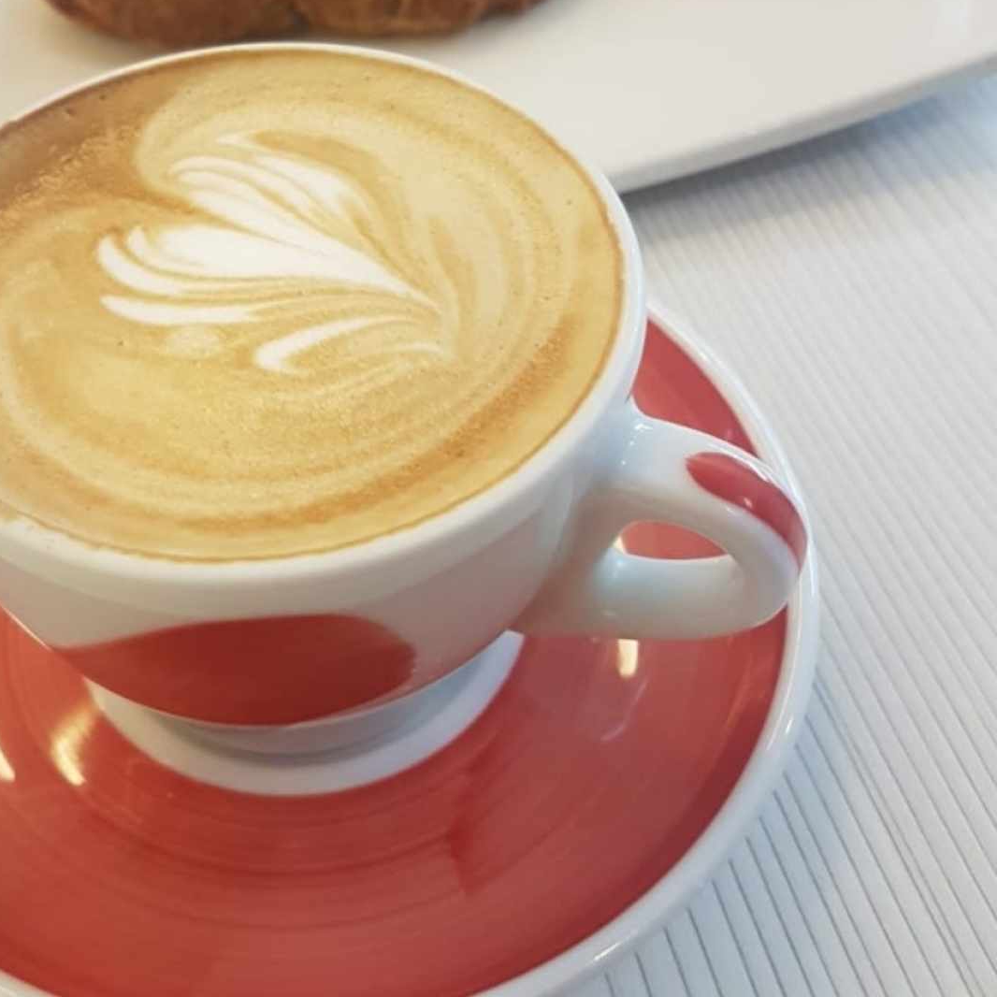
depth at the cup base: 284 mm
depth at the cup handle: 257 mm
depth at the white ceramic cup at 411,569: 243 mm
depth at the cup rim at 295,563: 239 mm
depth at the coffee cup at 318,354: 267 mm
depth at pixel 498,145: 295 mm
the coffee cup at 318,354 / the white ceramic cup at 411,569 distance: 38 mm
